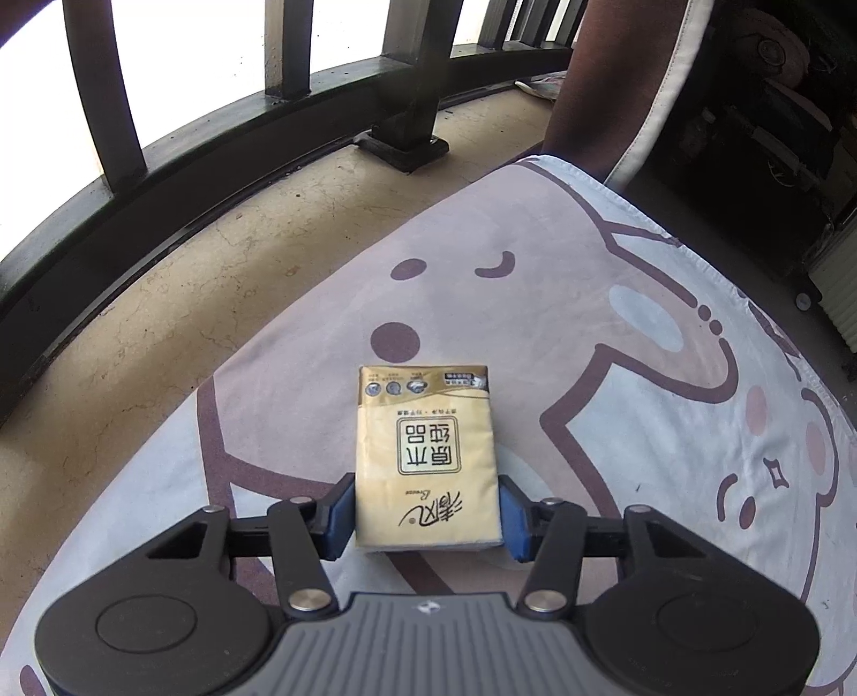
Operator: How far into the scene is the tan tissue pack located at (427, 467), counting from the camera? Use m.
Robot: Close to 0.137m.
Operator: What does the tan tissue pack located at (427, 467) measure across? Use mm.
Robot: Best guess: 49mm.
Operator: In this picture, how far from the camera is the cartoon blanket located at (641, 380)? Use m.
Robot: 0.213m or so.
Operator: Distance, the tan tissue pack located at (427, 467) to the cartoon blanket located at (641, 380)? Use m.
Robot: ~0.151m
